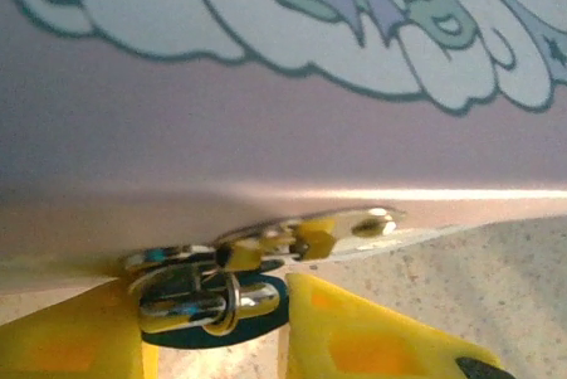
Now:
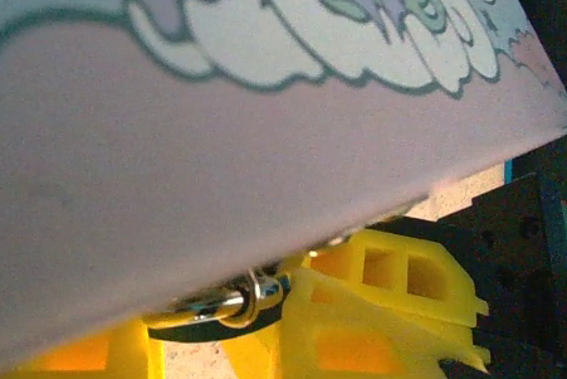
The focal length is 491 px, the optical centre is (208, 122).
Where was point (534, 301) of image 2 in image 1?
out of view
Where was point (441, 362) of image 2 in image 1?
on the gripper
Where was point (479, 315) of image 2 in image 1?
out of view
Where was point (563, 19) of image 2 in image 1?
out of view
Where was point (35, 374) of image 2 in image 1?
on the gripper
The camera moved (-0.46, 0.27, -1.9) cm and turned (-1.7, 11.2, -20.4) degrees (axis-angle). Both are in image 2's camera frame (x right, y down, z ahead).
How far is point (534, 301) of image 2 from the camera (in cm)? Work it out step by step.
In image 1: out of view, so can't triangulate
Depth ≈ 12.7 cm
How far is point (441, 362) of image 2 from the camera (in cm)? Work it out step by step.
In image 1: it moves with the camera, so can't triangulate
Depth ≈ 6.1 cm
